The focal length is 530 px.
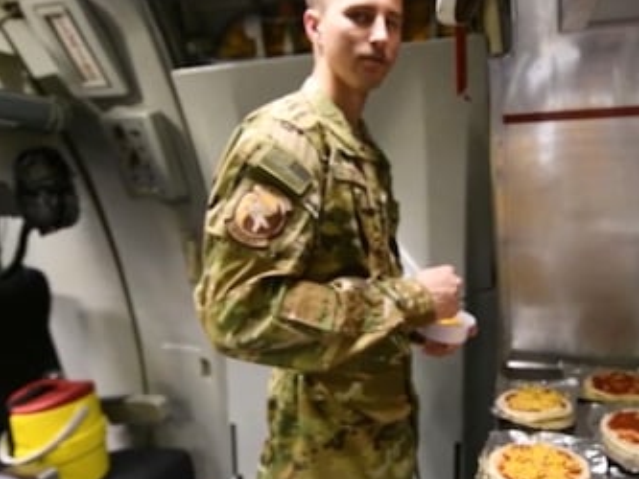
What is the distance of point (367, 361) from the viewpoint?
1.17 metres

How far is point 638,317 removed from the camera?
153 cm

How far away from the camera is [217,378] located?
2284 millimetres

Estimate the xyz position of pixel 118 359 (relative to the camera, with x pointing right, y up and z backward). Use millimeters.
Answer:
(-886, -527, -2472)

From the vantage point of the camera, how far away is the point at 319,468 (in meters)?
1.16

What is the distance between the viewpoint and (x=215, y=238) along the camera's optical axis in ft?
3.31

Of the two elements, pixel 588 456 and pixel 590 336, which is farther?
pixel 590 336

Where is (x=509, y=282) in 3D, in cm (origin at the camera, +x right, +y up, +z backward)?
(58, -13, -160)

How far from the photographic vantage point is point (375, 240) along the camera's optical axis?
1.15 m

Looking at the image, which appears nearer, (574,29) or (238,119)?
(574,29)

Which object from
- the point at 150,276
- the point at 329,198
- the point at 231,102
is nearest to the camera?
the point at 329,198

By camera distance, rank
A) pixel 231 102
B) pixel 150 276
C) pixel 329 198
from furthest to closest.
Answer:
pixel 150 276
pixel 231 102
pixel 329 198

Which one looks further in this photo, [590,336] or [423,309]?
[590,336]

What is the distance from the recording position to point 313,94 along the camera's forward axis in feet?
3.85

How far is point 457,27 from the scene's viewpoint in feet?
4.44

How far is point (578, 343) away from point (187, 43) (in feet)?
5.50

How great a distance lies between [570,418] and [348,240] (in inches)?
27.0

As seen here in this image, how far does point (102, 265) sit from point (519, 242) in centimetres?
176

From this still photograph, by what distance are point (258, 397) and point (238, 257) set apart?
1.07 m

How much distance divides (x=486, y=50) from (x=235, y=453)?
1.59 metres

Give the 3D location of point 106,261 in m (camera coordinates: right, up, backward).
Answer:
(-0.92, -0.09, -2.39)

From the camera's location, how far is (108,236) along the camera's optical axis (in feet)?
7.72

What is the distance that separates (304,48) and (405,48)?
422mm
